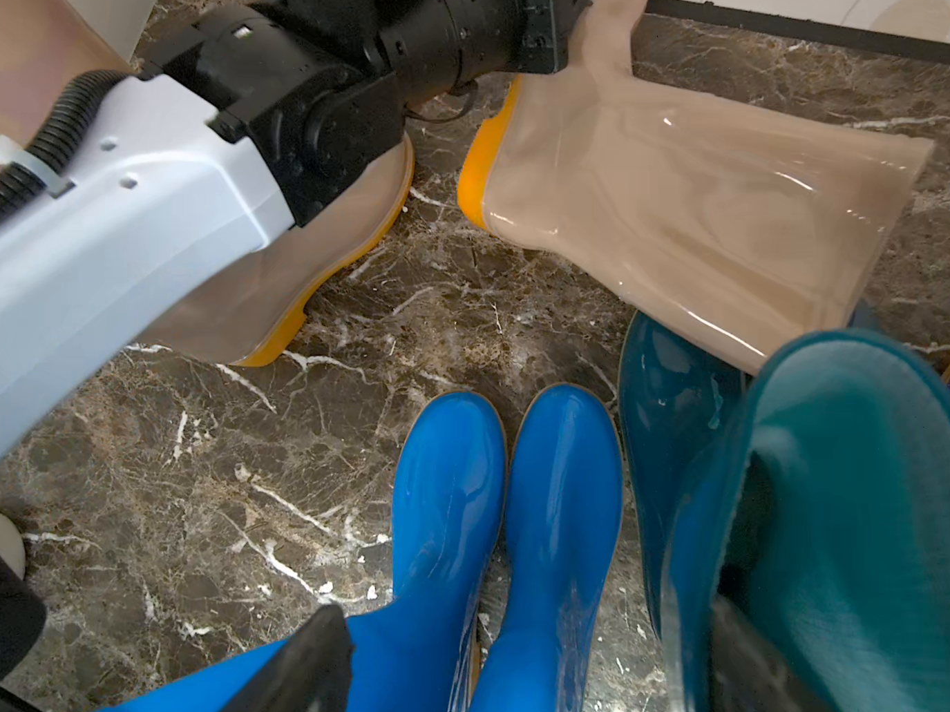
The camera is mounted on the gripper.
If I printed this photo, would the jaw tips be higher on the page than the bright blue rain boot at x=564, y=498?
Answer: no
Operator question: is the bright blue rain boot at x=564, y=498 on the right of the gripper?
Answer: yes
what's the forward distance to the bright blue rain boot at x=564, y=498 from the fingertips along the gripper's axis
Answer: approximately 6.9 in
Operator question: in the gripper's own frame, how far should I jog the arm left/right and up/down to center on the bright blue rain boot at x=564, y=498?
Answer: right by 1.0 in and down by 4.9 in
